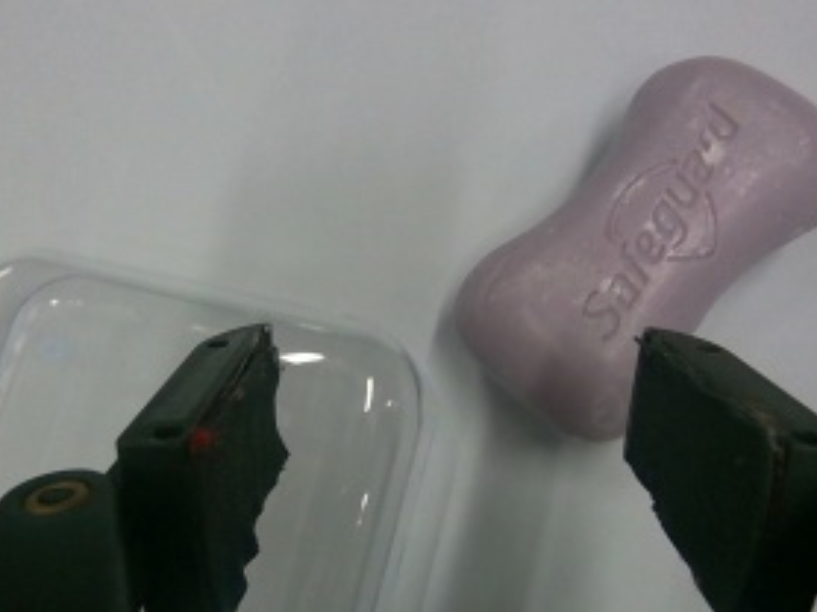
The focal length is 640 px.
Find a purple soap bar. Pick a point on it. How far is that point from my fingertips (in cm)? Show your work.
Where the fingertips would meet: at (451, 395), depth ≈ 11.4 cm
Purple soap bar: at (724, 175), depth ≈ 13.2 cm
Ahead = object depth - fingertip depth = 13.2 - 11.4 = 1.8 cm
Right of the fingertips ≈ 5.8 cm
Down from the fingertips ≈ -4.5 cm
Straight-line distance = sqrt(ahead^2 + right^2 + down^2) = sqrt(1.8^2 + 5.8^2 + (-4.5)^2) = 7.6 cm
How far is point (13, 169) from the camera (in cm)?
20.2
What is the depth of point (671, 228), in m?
0.13
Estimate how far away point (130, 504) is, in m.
0.07
